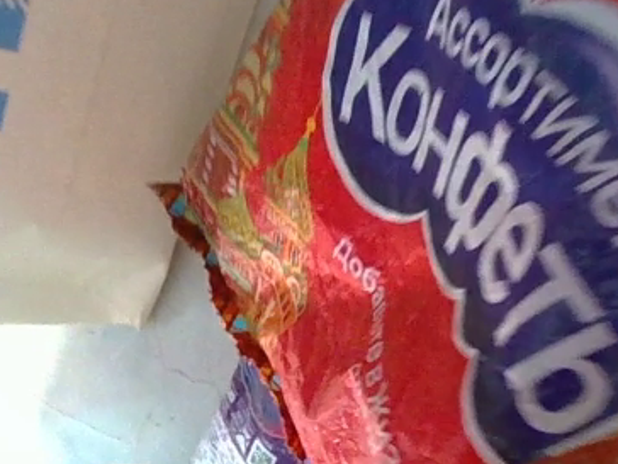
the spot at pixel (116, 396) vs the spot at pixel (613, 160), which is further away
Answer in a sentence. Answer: The spot at pixel (116, 396) sits farther back.
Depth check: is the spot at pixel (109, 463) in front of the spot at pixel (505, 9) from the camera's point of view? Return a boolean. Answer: False
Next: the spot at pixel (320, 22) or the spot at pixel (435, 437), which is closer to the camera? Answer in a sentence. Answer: It looks like the spot at pixel (435, 437) is nearer.
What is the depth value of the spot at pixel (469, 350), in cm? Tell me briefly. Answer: Depth: 11 centimetres.
